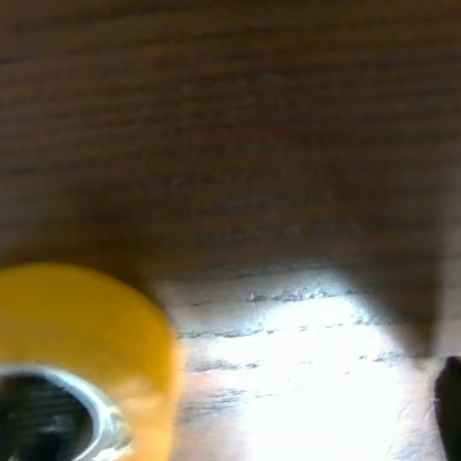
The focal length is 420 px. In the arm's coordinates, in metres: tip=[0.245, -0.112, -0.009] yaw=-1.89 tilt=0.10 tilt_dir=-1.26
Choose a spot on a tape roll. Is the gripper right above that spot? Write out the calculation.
Tape roll: pixel (54, 315)
Where the gripper would land: (253, 367)
Error right in the picture ≈ -0.037 m
Error up in the picture ≈ 0.026 m
Picture right, in the arm's axes = (cos(yaw), sin(yaw)) = (cos(-1.89), sin(-1.89)) = (-0.314, -0.949)
Picture up, in the arm's axes = (-sin(yaw), cos(yaw)) = (0.949, -0.314)
Move = error right * picture right + error up * picture up = -0.037 * (-0.314, -0.949) + 0.026 * (0.949, -0.314) = (0.036, 0.027) m
New position = tip + move = (0.245, -0.112) + (0.036, 0.027) = (0.281, -0.085) m
Distance to move = sqrt(0.036^2 + 0.027^2) = 0.045 m
Lined up (within 0.02 m)? 0.045 >= 0.02, so no
